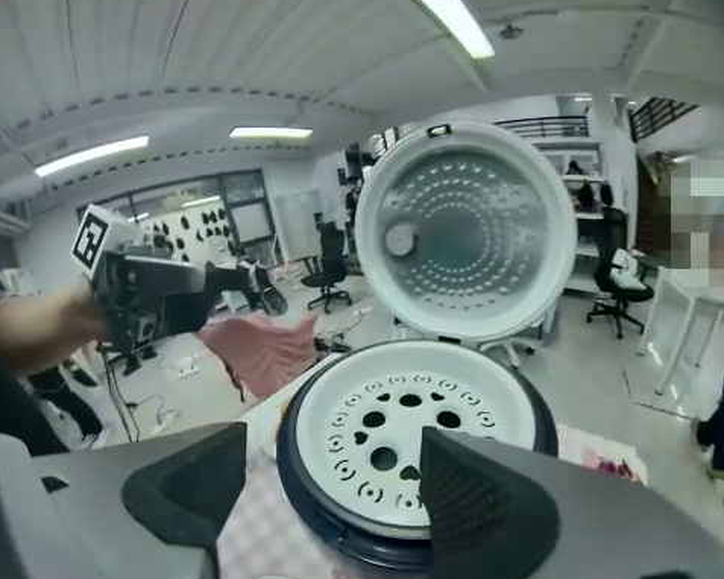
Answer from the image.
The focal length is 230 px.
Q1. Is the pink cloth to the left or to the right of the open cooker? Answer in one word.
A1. Left

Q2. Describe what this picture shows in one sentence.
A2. A wide-angle view past two dark gripper fingers shows an open rice cooker with a white perforated tray on a table, in a bright workshop with office chairs and a person's arm holding a black device at the left.

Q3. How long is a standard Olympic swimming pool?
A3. 50 metres

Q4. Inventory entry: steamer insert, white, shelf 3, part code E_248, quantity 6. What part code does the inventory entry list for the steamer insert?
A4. E_248

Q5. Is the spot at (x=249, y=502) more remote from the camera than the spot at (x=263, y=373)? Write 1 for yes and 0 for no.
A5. 0

